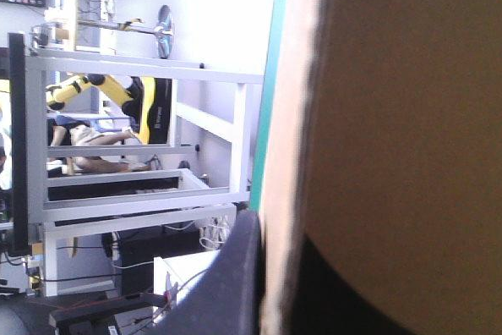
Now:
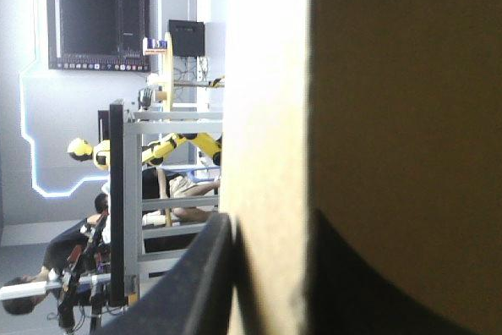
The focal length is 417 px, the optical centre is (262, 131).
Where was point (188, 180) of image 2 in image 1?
[93, 130]
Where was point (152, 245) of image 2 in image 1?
[56, 194]
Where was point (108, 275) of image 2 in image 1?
[8, 224]
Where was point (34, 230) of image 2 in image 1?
out of view
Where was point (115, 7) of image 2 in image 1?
out of view
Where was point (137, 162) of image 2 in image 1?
[41, 103]
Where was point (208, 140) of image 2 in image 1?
[117, 87]
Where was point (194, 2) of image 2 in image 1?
out of view
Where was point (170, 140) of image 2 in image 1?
[73, 83]
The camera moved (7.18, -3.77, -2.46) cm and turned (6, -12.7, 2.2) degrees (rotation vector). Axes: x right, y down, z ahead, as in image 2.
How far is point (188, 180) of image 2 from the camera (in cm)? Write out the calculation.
Match in image 1: (93, 130)
Lens distortion: small
Without the rotation = (93, 130) rotated by (-6, 12.7, -2.2) degrees = (194, 177)
Parallax in x = 194 - 188 = 6 px, too small to triangulate
Depth ~ 473.2 cm
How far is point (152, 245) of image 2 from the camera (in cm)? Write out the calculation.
Match in image 1: (56, 194)
Lens distortion: small
Without the rotation = (56, 194) rotated by (-6, 12.7, -2.2) degrees = (161, 239)
Parallax in x = 161 - 152 = 9 px, too small to triangulate
Depth ~ 247.5 cm
